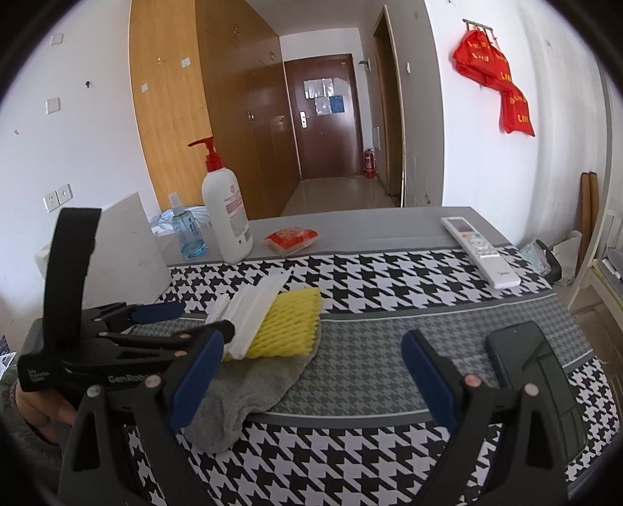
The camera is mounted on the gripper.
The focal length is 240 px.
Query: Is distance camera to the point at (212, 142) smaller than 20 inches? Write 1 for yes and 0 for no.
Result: 1
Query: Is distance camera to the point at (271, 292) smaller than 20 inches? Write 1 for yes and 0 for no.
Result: 1
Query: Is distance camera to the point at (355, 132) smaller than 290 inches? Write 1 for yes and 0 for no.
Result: 1
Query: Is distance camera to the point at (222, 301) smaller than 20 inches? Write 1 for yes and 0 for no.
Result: 1
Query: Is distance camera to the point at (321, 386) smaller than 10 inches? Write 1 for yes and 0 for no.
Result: 1
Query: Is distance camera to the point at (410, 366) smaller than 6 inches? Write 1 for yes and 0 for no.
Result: 1
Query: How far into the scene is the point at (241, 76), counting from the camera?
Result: 56.6 inches
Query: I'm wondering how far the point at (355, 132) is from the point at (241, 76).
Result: 87.5 inches
